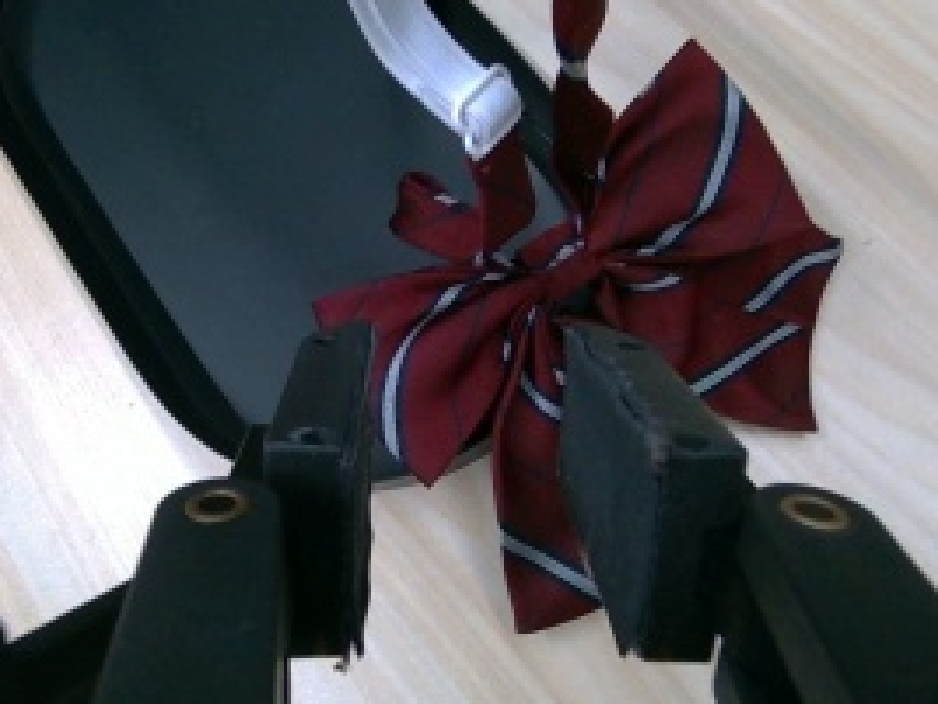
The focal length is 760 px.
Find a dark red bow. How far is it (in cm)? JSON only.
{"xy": [687, 257], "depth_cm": 19.6}
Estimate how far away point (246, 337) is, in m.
0.261
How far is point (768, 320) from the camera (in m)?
0.221
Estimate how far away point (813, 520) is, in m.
0.067
